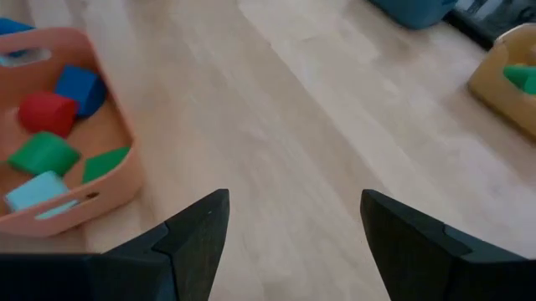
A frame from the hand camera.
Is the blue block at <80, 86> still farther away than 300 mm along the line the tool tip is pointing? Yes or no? no
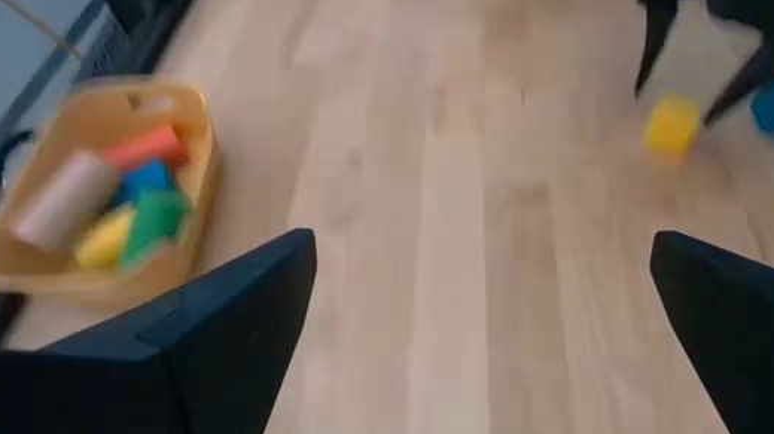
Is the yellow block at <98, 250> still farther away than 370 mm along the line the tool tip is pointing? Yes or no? no
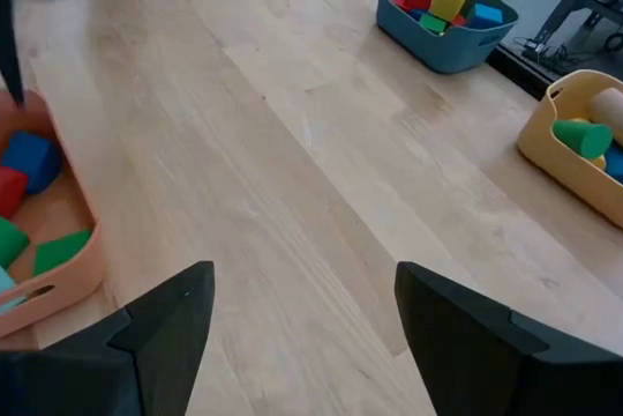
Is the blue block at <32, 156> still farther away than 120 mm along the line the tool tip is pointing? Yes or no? yes
